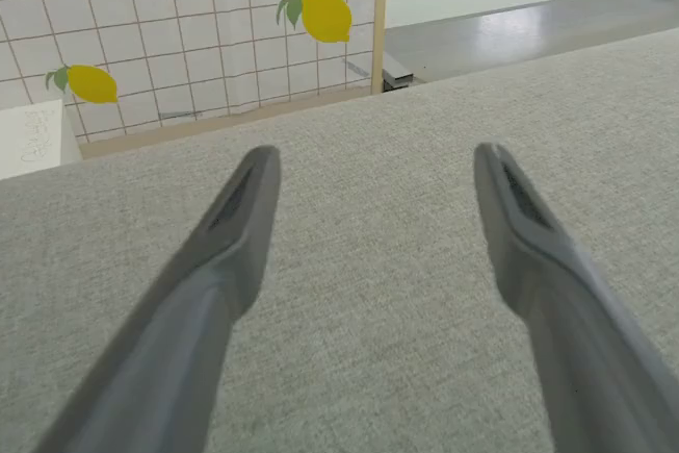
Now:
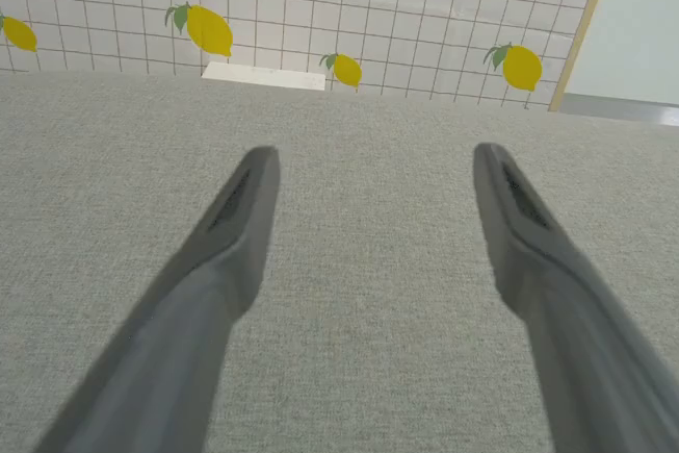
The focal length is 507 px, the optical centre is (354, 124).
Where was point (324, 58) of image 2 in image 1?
[50, 78]
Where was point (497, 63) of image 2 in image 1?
[294, 18]
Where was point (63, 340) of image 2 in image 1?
out of view
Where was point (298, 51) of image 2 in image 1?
[5, 79]
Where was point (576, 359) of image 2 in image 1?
on the gripper
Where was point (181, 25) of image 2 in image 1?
out of view
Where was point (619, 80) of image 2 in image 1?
out of view
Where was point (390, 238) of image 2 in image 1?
out of view
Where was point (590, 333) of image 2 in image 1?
on the gripper
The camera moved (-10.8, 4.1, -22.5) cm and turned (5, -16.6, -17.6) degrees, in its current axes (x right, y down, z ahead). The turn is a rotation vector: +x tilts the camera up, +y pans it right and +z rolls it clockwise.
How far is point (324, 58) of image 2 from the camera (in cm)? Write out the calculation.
In image 1: (50, 78)
Lens distortion: small
With the camera's turn undone = (50, 78) rotated by (-5, 16.6, 17.6) degrees = (242, 66)
Disparity in x = 242 − 324 = -82 px
Pixels from centre = 242 − 354 = -112 px
Depth = (focal length × move right − pixels from centre × move ahead) / disparity = (507 × (-10.8) − (-112) × (-22.5)) / (-82) = (-5475.6 − 2520) / (-82) = -7995.6 / (-82) = 97.5 cm
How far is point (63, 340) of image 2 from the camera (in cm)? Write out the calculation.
In image 1: out of view, so can't triangulate
Depth ≈ 21.3 cm
